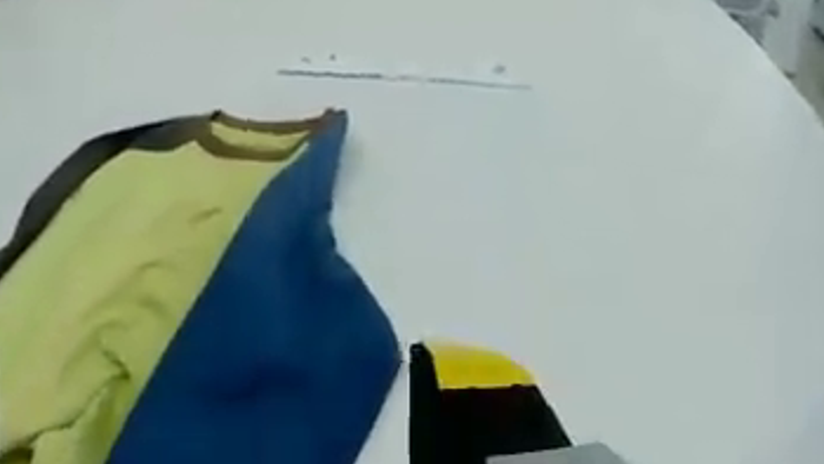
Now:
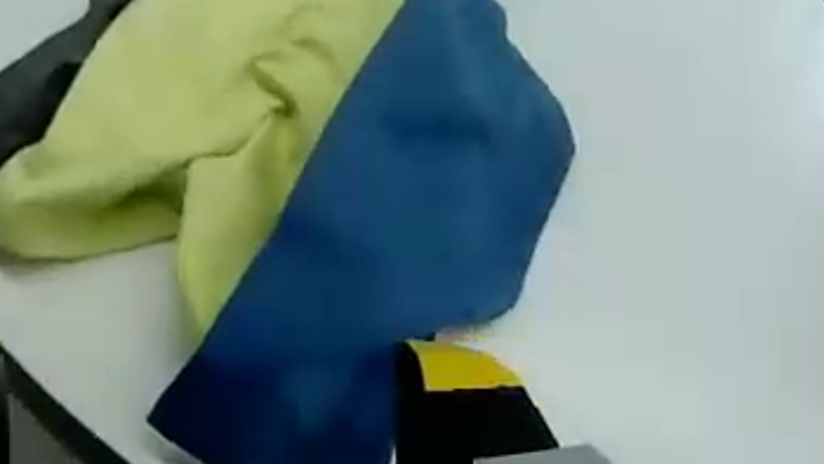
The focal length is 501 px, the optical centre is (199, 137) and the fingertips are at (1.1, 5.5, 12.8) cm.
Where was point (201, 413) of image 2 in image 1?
out of view
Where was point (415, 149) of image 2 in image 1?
[227, 405]
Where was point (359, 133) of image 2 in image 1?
[172, 398]
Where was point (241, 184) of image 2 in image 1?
[75, 451]
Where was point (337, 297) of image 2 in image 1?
out of view
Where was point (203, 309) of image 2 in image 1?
out of view
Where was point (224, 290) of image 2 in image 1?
out of view
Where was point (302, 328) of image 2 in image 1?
out of view
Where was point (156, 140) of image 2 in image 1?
[13, 415]
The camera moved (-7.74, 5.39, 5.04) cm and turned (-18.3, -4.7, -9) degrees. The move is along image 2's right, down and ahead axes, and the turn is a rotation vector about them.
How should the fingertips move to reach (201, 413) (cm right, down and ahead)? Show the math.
In image 1: out of view, so can't triangulate
Estimated depth: about 14.0 cm
Right of the camera: about 0.1 cm
Down from the camera: about 8.7 cm
From the fingertips = (right, down, depth) - fingertips = (0.1, 8.7, 14.0) - (1.1, 5.5, 12.8) = (-1.0, 3.2, 1.2) cm
Between the fingers? no
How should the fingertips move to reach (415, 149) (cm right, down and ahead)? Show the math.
In image 1: (227, 405)
Lens distortion: too large to triangulate
Estimated depth: about 19.6 cm
Right of the camera: about 9.1 cm
Down from the camera: about 0.5 cm
From the fingertips = (right, down, depth) - fingertips = (9.1, 0.5, 19.6) - (1.1, 5.5, 12.8) = (8.0, -5.0, 6.8) cm
Between the fingers? no
